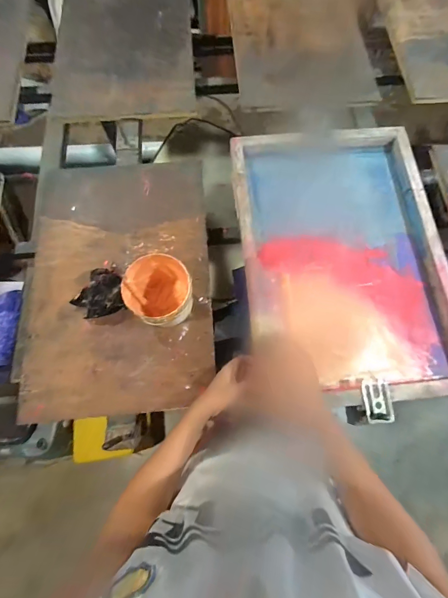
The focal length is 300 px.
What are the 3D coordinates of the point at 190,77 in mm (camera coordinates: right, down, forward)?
(-105, -700, 928)

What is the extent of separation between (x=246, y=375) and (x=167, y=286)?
254 mm

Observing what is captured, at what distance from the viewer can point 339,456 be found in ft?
1.42

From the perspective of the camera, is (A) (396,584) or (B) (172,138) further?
(B) (172,138)

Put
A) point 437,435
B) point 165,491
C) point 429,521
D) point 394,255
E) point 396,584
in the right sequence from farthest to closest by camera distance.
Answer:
point 437,435 → point 429,521 → point 394,255 → point 165,491 → point 396,584

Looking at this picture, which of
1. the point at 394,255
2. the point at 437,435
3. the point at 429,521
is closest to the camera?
the point at 394,255

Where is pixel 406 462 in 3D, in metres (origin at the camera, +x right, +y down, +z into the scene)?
(0.992, 0.885, 1.604)

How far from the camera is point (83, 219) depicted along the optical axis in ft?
2.54

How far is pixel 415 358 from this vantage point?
25.23 inches

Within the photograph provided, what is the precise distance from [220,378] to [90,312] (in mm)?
310

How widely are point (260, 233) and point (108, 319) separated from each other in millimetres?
416

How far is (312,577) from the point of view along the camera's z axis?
0.24 meters

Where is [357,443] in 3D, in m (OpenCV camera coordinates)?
(0.791, 0.848, 1.754)

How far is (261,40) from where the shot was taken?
91.6cm

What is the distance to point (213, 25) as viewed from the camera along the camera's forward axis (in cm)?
185.7

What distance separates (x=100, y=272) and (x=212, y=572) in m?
0.56

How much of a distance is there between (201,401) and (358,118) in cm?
96.9

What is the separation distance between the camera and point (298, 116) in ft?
2.89

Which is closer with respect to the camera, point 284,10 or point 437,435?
point 284,10

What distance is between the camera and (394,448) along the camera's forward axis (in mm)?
1653

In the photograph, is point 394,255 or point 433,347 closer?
point 433,347

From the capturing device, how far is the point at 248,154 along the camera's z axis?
771 mm

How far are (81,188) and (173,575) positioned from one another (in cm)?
80.7
